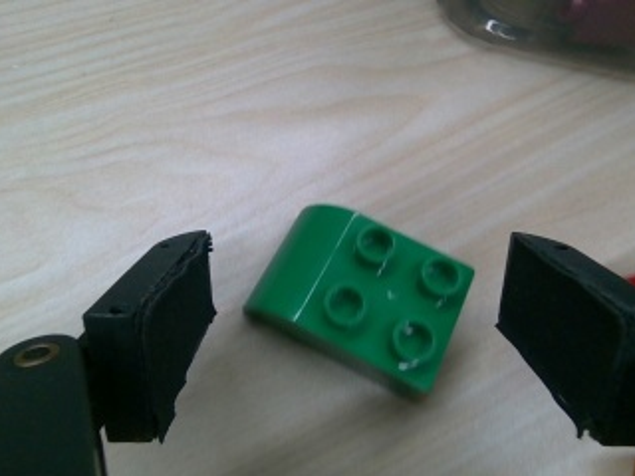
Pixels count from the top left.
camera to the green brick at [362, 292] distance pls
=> 10.2 cm
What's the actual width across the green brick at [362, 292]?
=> 3.3 cm
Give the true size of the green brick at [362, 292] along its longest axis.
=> 4.7 cm
